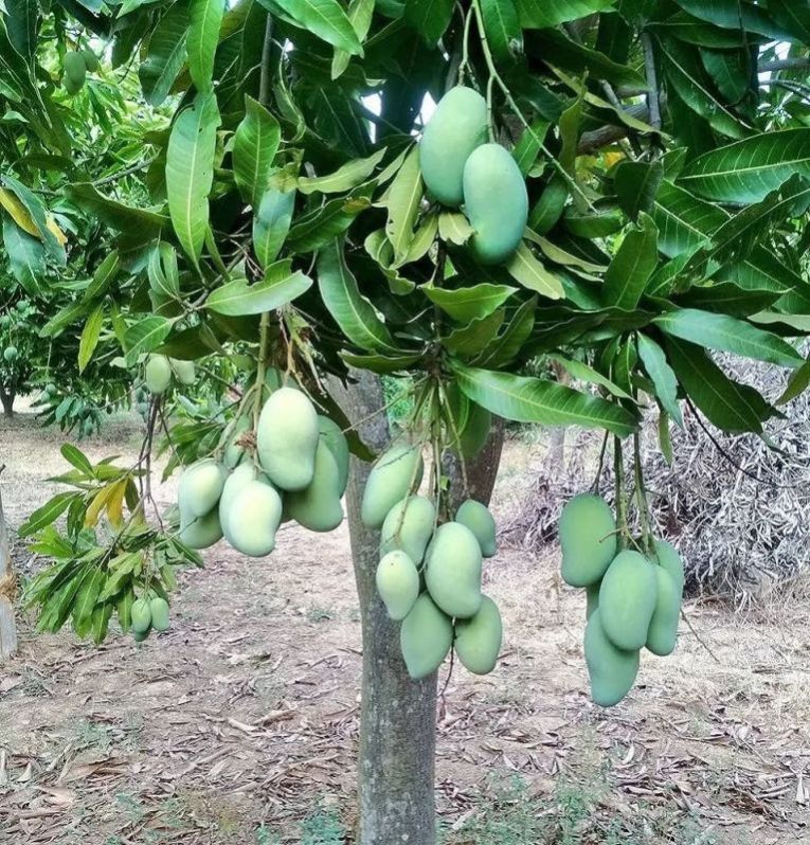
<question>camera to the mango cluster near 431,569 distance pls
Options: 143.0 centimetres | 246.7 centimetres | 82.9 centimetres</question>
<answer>143.0 centimetres</answer>
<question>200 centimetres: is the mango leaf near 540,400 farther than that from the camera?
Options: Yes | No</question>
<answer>No</answer>
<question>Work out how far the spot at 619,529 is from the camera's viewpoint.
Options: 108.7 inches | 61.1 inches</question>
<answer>61.1 inches</answer>
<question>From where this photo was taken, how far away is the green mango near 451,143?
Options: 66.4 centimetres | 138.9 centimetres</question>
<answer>138.9 centimetres</answer>
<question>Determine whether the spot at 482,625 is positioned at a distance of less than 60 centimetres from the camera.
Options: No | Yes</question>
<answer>No</answer>
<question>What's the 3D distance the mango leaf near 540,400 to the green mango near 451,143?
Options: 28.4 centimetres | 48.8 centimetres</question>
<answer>28.4 centimetres</answer>
